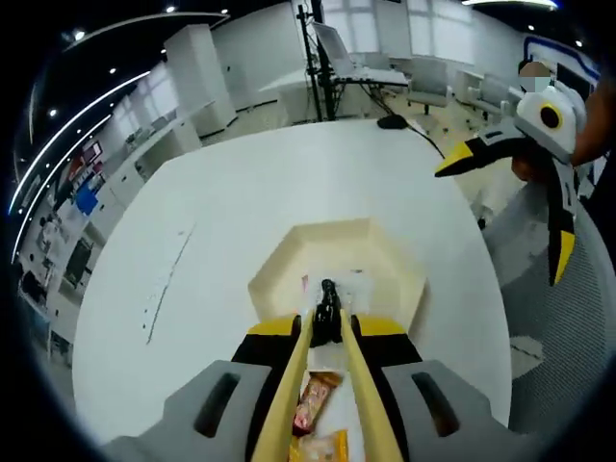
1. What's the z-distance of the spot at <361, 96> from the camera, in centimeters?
The spot at <361, 96> sits about 215.5 centimeters away.
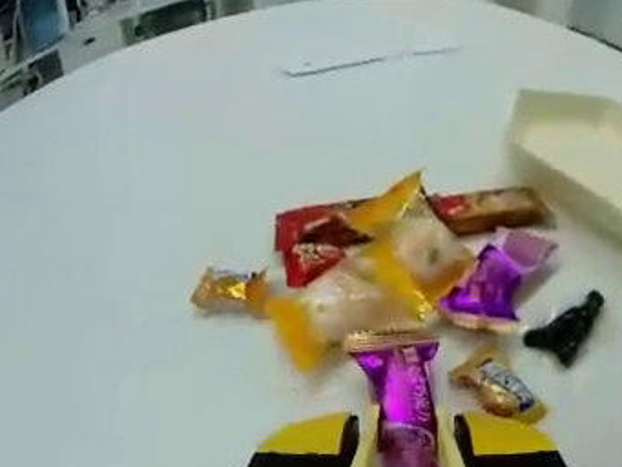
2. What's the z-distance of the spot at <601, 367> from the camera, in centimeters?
The spot at <601, 367> sits about 14.1 centimeters away.
